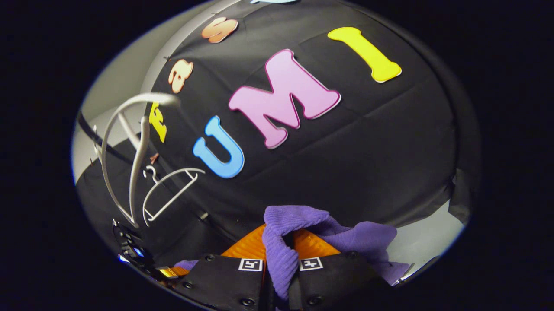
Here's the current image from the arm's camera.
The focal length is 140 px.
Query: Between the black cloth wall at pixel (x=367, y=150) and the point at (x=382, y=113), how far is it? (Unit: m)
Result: 0.155 meters.
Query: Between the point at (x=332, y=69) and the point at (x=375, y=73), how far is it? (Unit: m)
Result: 0.150 meters.
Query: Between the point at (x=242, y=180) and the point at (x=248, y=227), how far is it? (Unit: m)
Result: 0.507 meters.
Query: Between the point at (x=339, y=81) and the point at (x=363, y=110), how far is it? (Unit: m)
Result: 0.127 meters.
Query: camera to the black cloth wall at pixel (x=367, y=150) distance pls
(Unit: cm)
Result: 39.6 centimeters.
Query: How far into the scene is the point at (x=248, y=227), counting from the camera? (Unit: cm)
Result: 86.9 centimeters.
